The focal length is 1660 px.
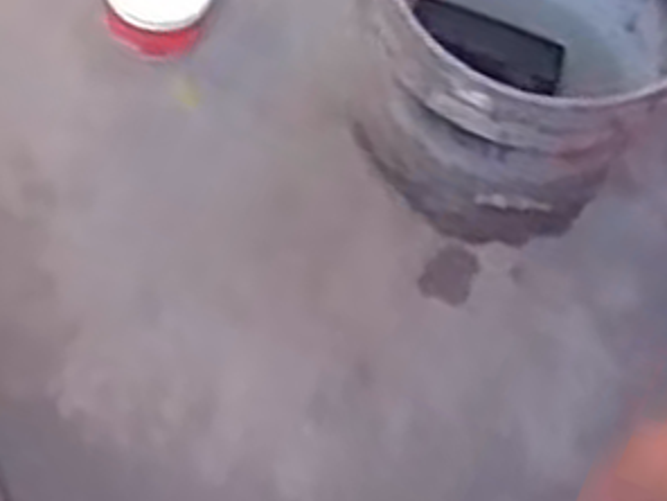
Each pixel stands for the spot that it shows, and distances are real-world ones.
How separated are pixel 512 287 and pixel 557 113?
0.281 metres

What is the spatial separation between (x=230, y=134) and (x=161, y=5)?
0.148 meters

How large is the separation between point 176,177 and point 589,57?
42.3 centimetres

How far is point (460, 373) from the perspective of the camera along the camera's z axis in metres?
1.496

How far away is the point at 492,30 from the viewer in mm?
1615

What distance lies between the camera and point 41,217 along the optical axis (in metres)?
1.557

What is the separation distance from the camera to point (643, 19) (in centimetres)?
154.6

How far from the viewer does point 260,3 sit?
1.706 m

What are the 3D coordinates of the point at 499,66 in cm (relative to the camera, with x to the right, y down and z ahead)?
(15.8, -17.7, 160.7)

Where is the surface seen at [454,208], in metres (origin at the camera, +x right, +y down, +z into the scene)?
(0.112, -0.040, 1.571)

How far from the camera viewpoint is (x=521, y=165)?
58.32 inches

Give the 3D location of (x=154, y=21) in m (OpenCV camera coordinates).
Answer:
(-0.175, -0.224, 1.611)

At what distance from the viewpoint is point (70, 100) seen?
1.621m

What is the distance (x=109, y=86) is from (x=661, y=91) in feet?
1.834

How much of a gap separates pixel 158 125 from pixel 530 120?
1.434 feet

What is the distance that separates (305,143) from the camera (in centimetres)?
168.1

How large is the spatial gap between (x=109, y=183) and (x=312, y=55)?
10.28 inches

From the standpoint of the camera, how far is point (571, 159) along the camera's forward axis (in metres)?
1.404
